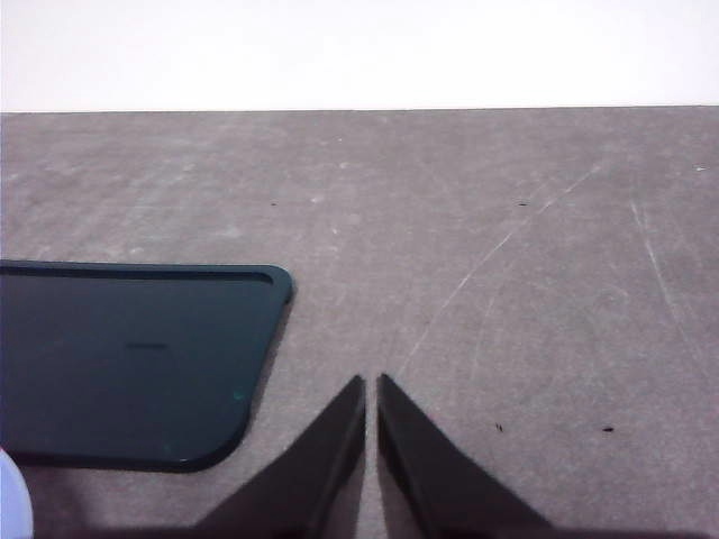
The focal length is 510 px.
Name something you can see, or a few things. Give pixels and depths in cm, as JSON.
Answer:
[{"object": "flat black tray", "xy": [124, 359], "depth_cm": 29.4}]

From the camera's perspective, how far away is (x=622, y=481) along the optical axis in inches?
9.00

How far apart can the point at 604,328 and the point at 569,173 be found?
245mm

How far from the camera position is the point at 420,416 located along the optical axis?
0.100 metres

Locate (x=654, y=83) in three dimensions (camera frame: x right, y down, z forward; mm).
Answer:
(371, -240, 664)

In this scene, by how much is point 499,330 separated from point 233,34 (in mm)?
551

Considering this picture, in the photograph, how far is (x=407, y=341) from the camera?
0.309 meters

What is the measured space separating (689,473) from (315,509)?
0.230m

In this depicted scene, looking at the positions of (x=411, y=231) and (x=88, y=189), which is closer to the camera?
(x=411, y=231)

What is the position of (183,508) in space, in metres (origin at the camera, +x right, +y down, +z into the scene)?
(-0.082, 0.105, 0.225)

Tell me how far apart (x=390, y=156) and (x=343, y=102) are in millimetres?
183

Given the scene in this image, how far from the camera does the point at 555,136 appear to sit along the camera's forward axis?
0.603 metres

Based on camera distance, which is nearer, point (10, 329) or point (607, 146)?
point (10, 329)

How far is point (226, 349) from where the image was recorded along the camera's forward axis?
0.984ft

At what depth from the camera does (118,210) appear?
0.464m

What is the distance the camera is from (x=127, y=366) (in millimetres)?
290

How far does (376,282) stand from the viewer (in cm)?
36.3
